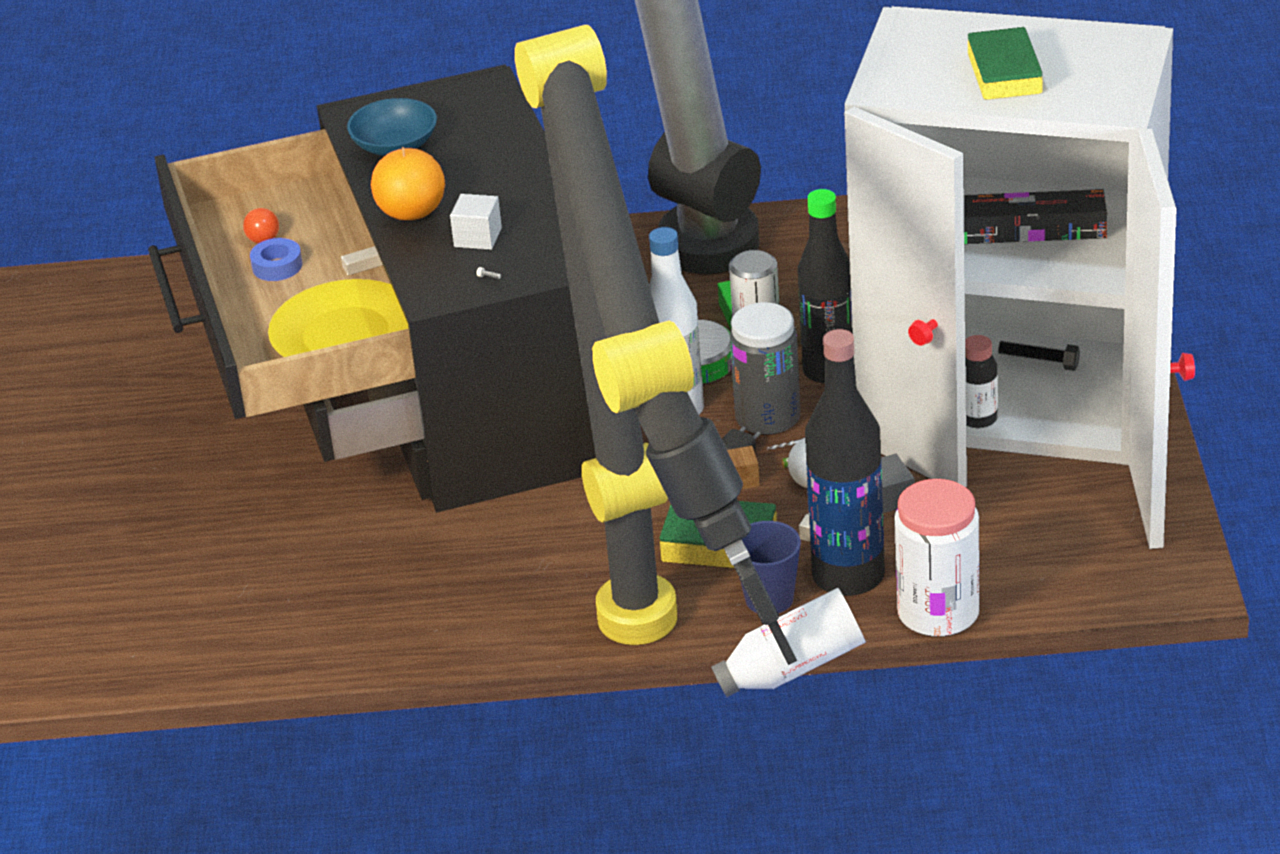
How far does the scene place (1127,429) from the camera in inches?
133.59

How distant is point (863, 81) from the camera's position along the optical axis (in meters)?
3.267

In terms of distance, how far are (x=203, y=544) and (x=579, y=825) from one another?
1036 mm

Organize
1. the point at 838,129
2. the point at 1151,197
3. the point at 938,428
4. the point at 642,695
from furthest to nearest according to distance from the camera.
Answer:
1. the point at 838,129
2. the point at 642,695
3. the point at 938,428
4. the point at 1151,197

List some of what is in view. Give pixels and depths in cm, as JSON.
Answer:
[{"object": "sponge", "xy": [1004, 63], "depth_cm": 322.7}, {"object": "box", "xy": [1035, 216], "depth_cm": 335.7}]

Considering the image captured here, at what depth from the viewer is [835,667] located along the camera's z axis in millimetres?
3232

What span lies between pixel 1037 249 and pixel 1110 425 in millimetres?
223

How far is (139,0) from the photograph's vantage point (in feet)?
20.212

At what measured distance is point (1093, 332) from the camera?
3.567m

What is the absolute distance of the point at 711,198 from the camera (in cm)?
368.4

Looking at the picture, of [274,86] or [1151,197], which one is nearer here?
[1151,197]

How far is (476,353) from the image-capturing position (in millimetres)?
3334

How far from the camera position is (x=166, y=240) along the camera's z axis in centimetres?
549.2

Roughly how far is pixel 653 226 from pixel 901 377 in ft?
1.881

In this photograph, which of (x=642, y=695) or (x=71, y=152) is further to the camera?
(x=71, y=152)

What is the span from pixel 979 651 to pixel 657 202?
2.352 m

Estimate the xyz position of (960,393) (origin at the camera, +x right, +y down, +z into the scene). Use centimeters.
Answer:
(33.4, -3.5, 332.5)

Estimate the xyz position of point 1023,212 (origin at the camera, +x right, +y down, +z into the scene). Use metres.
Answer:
(0.404, -0.226, 3.361)
